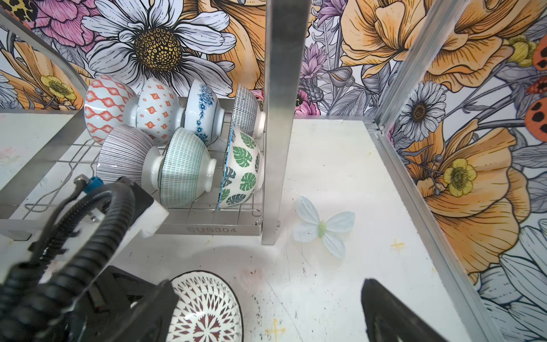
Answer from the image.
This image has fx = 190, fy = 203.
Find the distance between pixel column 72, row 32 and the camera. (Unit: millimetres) ~389 millimetres
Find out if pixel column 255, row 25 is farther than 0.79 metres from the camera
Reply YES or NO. NO
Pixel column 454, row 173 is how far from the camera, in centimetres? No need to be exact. ~36 centimetres
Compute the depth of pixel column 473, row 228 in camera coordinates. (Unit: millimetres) ~327 millimetres
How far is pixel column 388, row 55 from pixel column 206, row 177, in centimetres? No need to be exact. ~48 centimetres
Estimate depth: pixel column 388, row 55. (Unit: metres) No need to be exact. ~0.44 metres
